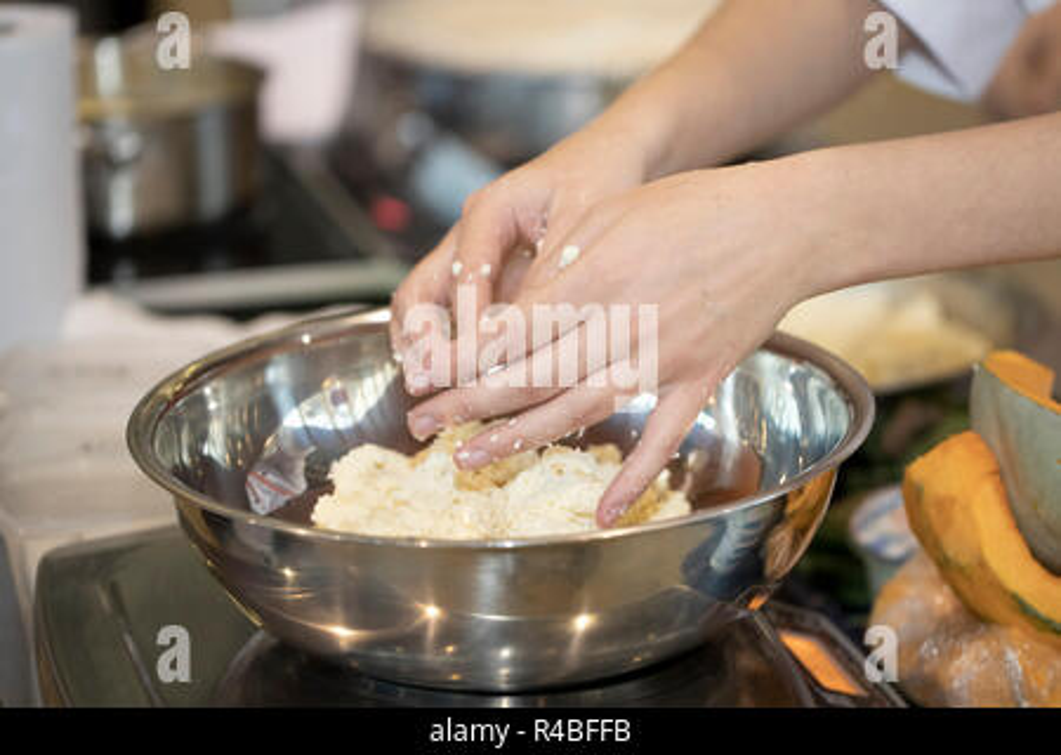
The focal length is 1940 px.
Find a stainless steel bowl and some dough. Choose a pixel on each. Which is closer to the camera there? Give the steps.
Stainless steel bowl: pixel (489, 581), depth ≈ 81.0 cm
Dough: pixel (479, 494), depth ≈ 91.5 cm
Compare the depths: 81.0 < 91.5
Closer to the camera: stainless steel bowl
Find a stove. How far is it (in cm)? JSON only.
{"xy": [255, 668], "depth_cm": 90.6}
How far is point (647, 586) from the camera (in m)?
0.827
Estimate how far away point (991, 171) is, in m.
0.849
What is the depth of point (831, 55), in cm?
111.0
